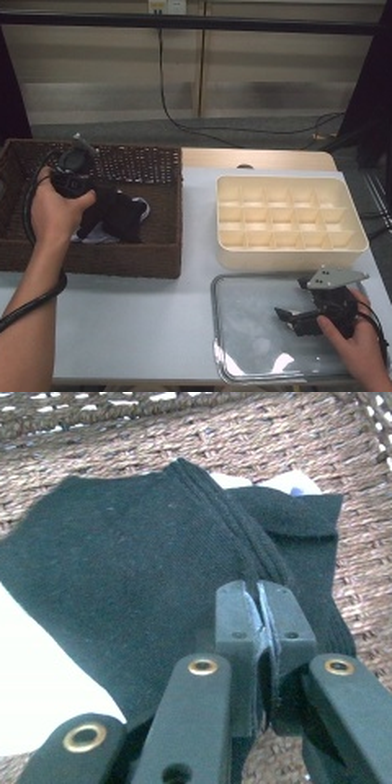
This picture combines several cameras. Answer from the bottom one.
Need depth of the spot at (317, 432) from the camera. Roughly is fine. Roughly 23 cm
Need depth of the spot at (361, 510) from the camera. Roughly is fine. Roughly 22 cm
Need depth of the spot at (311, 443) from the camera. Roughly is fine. Roughly 23 cm
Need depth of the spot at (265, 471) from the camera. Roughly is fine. Roughly 23 cm
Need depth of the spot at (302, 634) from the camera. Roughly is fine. Roughly 8 cm
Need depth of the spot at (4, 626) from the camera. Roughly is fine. Roughly 19 cm
